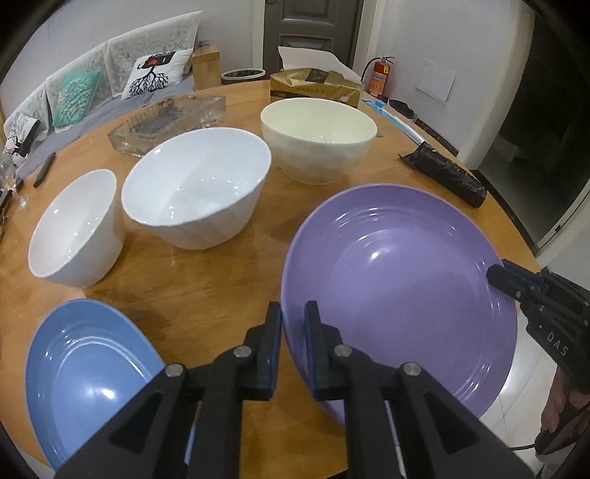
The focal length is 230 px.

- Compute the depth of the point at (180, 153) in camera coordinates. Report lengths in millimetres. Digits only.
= 178
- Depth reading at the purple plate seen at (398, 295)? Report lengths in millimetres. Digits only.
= 159
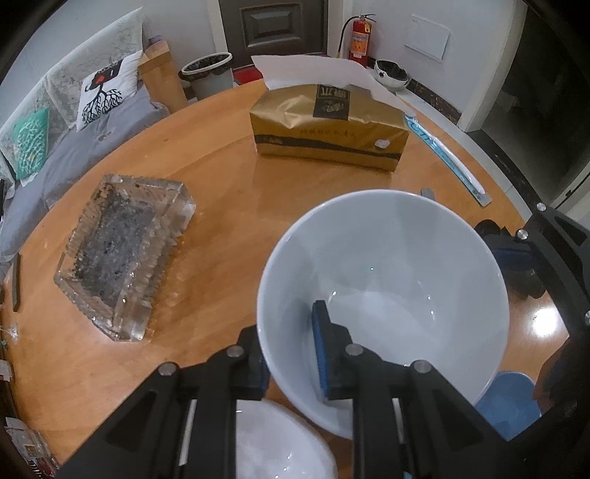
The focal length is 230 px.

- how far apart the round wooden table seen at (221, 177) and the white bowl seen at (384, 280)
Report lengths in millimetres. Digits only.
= 197
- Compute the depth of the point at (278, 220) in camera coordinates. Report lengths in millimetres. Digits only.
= 208
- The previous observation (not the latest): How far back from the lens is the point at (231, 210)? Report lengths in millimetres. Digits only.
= 131
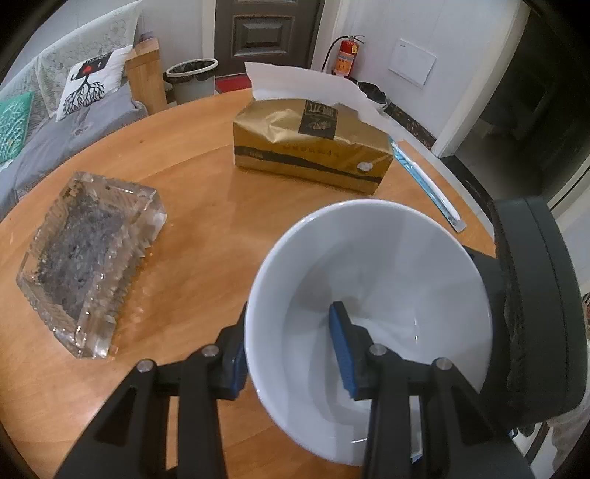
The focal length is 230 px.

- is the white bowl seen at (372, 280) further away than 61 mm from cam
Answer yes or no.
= Yes.
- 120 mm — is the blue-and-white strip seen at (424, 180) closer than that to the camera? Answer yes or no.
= No.
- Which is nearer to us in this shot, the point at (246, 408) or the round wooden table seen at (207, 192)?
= point at (246, 408)
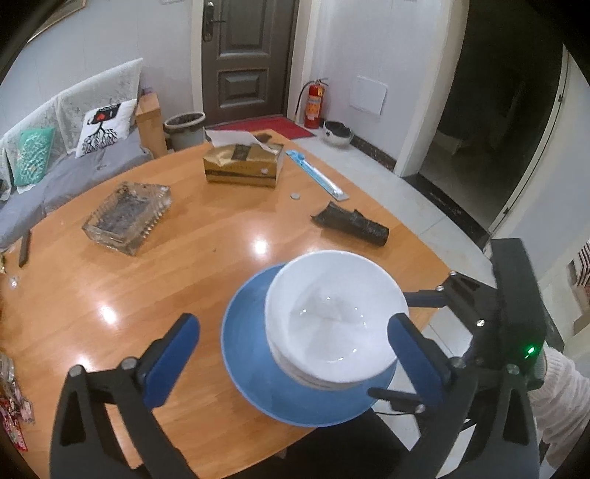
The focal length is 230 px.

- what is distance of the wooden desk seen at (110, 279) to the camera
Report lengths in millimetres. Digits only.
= 278
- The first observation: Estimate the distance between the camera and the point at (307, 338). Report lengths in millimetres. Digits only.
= 93
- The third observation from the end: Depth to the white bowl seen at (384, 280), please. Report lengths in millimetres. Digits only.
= 138
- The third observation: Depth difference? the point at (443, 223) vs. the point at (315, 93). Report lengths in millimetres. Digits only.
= 71
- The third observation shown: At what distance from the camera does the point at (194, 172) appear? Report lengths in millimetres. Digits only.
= 225
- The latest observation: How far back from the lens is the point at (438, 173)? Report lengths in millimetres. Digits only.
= 1687
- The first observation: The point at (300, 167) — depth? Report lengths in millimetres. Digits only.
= 197
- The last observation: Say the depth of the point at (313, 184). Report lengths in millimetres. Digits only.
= 481
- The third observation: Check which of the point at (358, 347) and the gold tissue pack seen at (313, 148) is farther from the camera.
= gold tissue pack seen at (313, 148)
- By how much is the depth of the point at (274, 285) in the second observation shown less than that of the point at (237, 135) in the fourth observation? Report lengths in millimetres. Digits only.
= 288
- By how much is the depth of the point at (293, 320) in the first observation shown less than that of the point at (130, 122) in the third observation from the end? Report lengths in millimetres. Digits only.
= 420
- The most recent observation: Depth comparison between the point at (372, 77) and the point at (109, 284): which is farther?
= point at (372, 77)
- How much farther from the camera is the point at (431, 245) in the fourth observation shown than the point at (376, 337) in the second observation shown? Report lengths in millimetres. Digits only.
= 941
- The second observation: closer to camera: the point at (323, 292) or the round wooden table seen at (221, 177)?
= point at (323, 292)
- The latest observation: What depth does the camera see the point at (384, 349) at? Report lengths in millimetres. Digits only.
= 169
